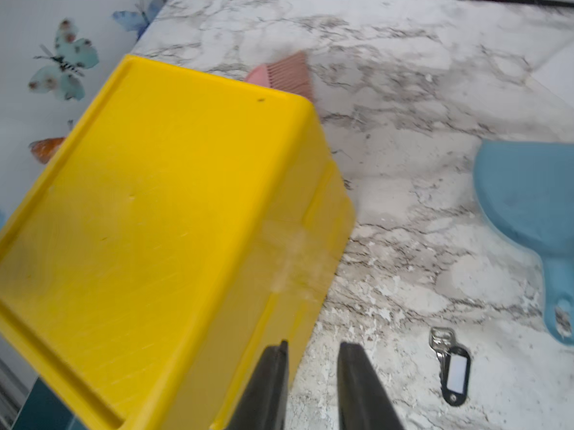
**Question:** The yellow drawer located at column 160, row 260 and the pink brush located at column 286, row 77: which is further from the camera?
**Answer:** In this photo, of the yellow drawer located at column 160, row 260 and the pink brush located at column 286, row 77, the more distant one is the pink brush.

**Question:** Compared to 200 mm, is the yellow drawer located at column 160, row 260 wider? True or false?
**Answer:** true

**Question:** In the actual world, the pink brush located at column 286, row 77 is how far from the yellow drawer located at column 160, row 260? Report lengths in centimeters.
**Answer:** The real-world distance between the pink brush located at column 286, row 77 and the yellow drawer located at column 160, row 260 is approximately 38.2 cm.

